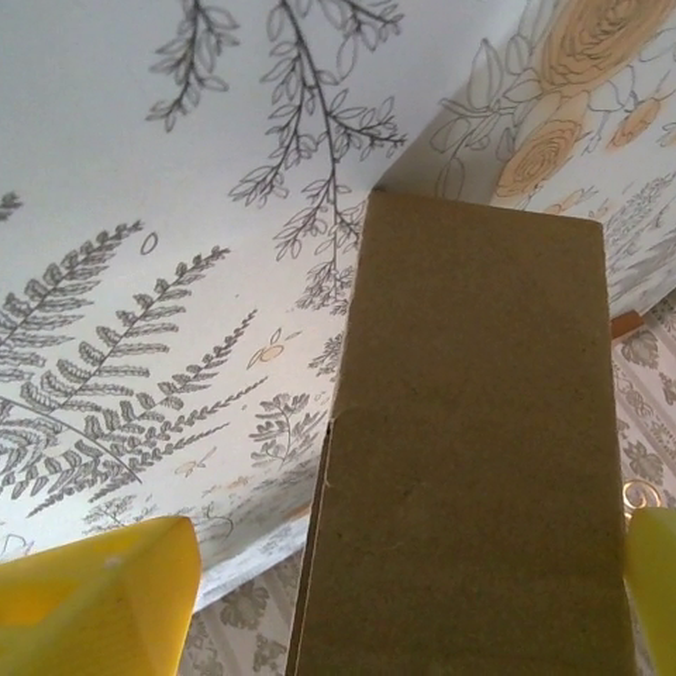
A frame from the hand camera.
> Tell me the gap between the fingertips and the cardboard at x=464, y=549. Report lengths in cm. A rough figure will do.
1 cm in a straight line.
